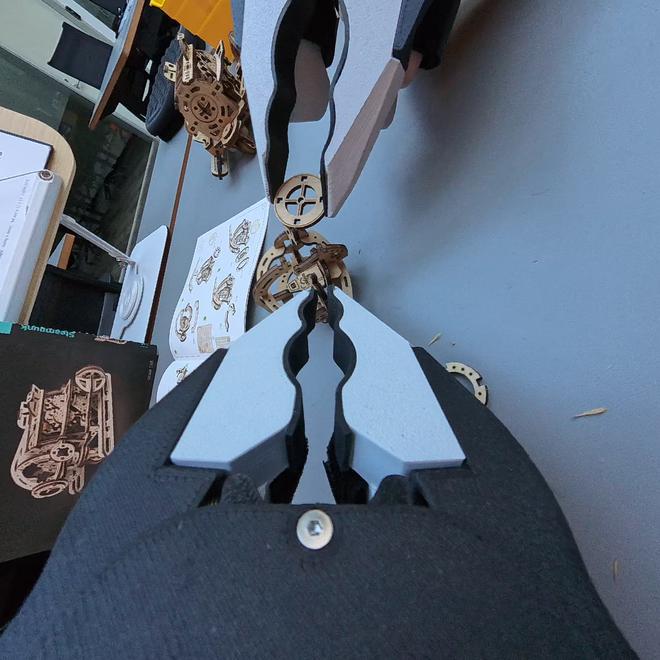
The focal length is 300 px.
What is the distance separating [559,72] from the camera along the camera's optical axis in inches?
5.29

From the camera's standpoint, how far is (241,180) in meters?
0.319

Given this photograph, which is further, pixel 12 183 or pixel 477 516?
pixel 12 183

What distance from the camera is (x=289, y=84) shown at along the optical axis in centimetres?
13.6

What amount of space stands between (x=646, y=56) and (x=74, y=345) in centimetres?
44.4

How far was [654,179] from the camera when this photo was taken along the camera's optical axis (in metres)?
0.108

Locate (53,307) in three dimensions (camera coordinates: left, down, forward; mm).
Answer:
(940, -81, 1011)

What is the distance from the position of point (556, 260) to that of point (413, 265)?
62mm

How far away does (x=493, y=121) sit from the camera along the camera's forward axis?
0.150 metres

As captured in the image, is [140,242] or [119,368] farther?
[140,242]

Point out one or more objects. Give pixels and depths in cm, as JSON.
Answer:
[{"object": "table", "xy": [549, 230], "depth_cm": 12.6}, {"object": "cage", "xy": [302, 273], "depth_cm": 15.4}]

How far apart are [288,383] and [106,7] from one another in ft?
13.625

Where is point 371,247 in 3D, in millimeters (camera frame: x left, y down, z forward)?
(-25, -52, 186)

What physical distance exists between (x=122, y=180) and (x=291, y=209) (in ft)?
19.165

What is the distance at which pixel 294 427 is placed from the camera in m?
0.073

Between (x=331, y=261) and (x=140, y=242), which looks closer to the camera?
(x=331, y=261)

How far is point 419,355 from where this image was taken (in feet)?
0.306

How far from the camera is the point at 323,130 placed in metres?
0.241
